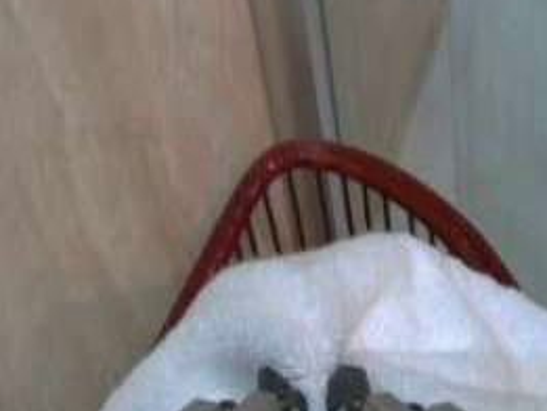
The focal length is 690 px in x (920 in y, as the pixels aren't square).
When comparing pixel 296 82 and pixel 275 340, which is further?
pixel 296 82

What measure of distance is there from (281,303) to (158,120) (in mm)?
219

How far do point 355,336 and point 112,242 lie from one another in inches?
8.11

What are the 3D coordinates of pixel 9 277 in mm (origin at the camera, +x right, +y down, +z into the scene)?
(-117, 24, 307)

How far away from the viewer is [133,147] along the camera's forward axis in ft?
1.229

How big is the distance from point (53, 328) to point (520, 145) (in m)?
0.315

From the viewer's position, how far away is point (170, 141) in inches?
16.02

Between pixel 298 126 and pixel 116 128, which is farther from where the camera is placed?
pixel 298 126

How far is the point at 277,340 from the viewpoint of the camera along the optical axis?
18.5 centimetres

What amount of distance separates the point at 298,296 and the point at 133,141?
0.675 feet

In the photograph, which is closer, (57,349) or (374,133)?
(57,349)

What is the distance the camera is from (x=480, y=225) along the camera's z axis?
51.8 centimetres

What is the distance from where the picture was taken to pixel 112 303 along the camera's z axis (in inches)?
14.81

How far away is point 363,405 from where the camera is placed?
0.162 meters

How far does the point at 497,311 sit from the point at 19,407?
0.223 m

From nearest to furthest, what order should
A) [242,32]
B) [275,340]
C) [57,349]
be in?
[275,340] → [57,349] → [242,32]

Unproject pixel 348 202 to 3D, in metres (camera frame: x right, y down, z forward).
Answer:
(0.054, -0.002, 0.486)

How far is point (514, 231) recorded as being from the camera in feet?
1.673

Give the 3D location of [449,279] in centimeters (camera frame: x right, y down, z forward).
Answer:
(5.5, 1.7, 21.2)

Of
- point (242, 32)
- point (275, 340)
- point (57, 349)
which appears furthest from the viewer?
point (242, 32)

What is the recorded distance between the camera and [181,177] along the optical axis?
1.382 feet

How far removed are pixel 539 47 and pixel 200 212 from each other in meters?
0.229

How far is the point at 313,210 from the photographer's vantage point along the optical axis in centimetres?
50.0
